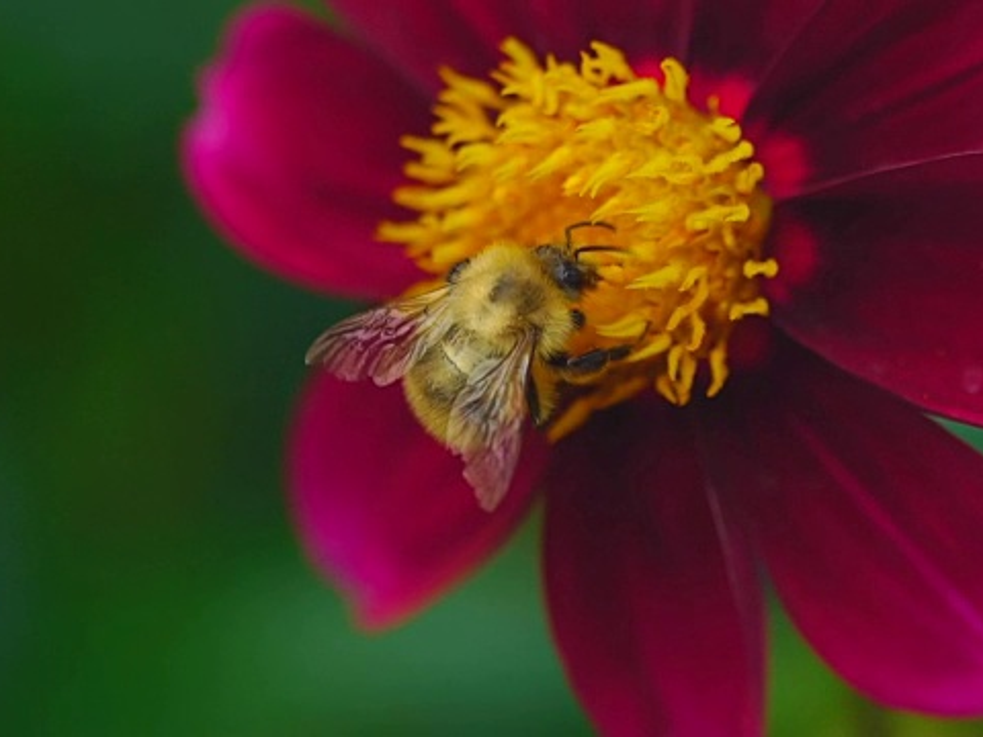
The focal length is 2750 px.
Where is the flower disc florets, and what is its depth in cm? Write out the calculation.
Pixel: (613, 181)
Endpoints: (441, 74), (760, 316)
Size in pixels = sqrt((760 - 441)^2 + (316 - 74)^2) = 400 px
Real size ≈ 2.4 cm
Distance from the camera = focal length * real size / size in pixels = 2750 * 2.4 / 400 = 16.5 cm
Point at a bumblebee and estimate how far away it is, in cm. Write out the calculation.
Pixel: (478, 351)
Endpoints: (334, 375), (613, 248)
Size in pixels = sqrt((613 - 334)^2 + (375 - 248)^2) = 307 px
Real size ≈ 1.7 cm
Distance from the camera = focal length * real size / size in pixels = 2750 * 1.7 / 307 = 15.2 cm
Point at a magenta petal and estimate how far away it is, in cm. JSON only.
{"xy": [908, 547], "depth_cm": 15.6}
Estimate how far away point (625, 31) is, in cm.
16.6
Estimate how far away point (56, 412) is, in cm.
21.3
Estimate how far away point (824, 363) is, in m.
0.163
